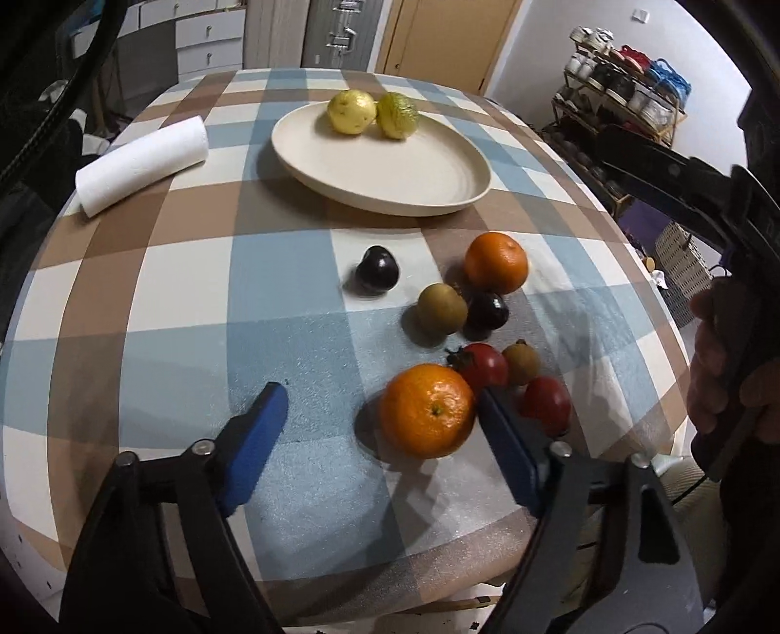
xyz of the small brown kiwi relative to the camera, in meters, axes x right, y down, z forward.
(0.081, 0.032, 0.157)
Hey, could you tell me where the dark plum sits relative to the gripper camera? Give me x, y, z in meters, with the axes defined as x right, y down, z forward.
(-0.003, -0.017, 0.171)
